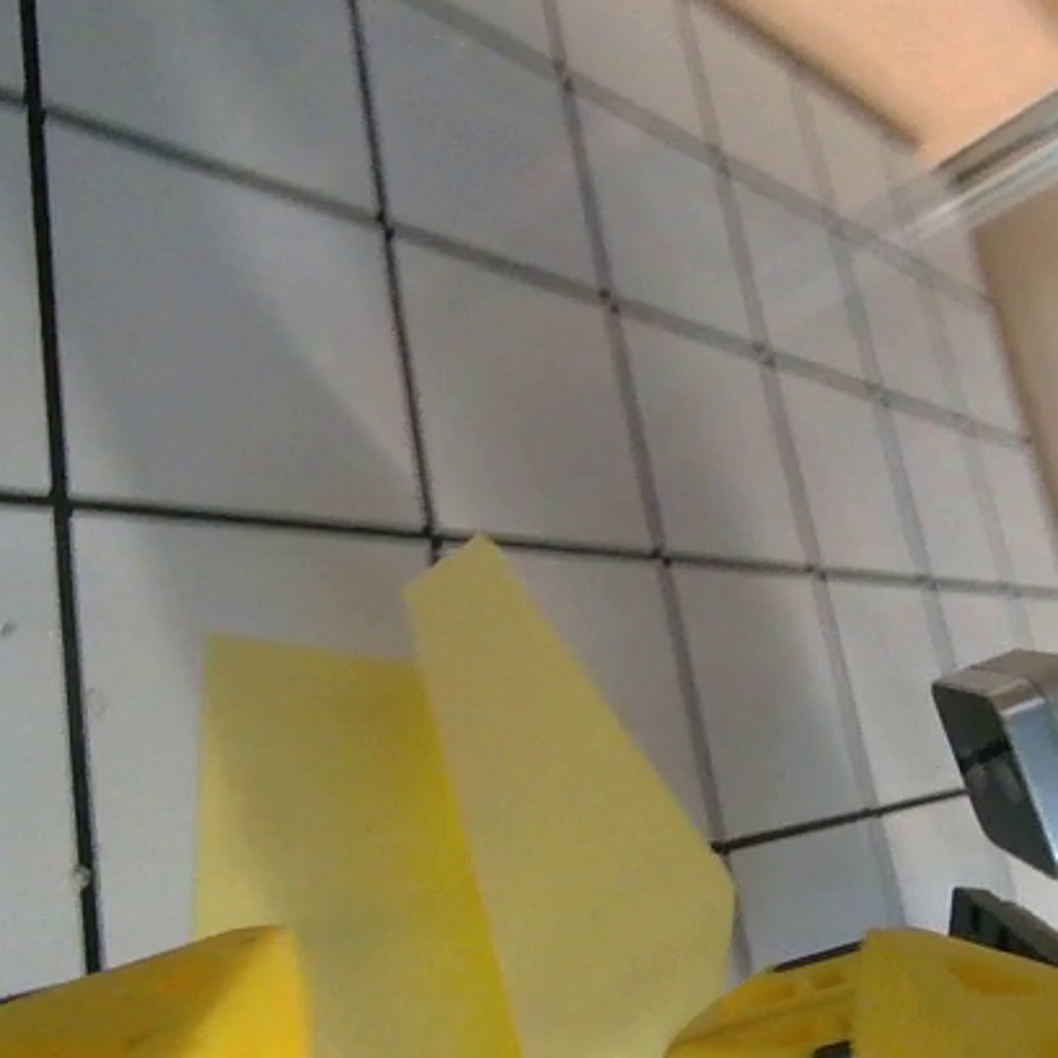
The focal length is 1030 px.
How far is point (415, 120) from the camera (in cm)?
33.1
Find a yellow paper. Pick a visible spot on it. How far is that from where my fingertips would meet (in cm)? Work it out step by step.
Where the fingertips would meet: pixel (577, 978), depth ≈ 9.4 cm
Yellow paper: pixel (604, 891), depth ≈ 22.1 cm
Forward = object depth - fingertip depth = 22.1 - 9.4 = 12.7 cm
Right of the fingertips ≈ 0.8 cm
Down from the fingertips ≈ 2.7 cm
Total distance = √(forward² + right² + down²) = √(12.7² + 0.8² + 2.7²) = 13.0 cm
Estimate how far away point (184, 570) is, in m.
0.234
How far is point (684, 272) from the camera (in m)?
0.421
